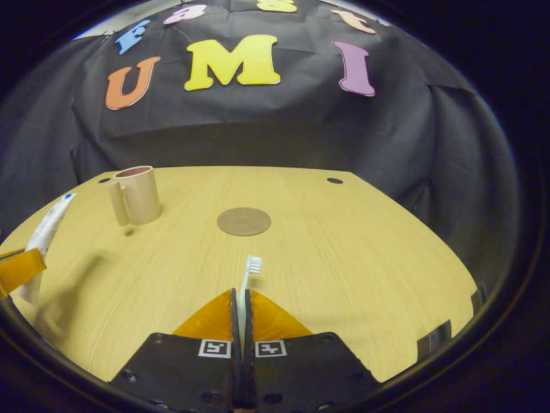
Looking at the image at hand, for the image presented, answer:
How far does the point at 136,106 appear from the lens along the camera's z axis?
1.651 ft

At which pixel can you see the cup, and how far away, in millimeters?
(138, 194), 264 millimeters

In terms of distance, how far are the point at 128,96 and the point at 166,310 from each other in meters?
0.926

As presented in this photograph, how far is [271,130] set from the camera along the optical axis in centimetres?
63.4

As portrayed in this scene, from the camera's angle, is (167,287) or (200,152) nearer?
(167,287)

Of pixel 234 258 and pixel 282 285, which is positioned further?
pixel 234 258

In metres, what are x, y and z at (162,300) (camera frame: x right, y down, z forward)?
(-0.121, 0.121, 0.153)

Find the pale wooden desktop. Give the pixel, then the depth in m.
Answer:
(362, 246), 0.293 m

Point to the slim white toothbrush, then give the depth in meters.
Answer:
(252, 267), 0.180 meters

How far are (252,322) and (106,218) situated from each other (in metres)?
0.401

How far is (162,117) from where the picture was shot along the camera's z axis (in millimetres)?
552

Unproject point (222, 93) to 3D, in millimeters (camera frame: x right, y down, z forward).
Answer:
(-173, -479, 541)

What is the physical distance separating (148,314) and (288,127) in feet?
2.328

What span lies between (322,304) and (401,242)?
0.245m

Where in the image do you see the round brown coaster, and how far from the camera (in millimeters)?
(244, 221), 334 millimeters

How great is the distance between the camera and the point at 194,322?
0.276ft

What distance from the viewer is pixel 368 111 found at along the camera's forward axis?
59.6 cm

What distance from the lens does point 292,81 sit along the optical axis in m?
0.529

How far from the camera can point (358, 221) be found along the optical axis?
379mm

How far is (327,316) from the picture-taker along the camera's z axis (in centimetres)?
16.6
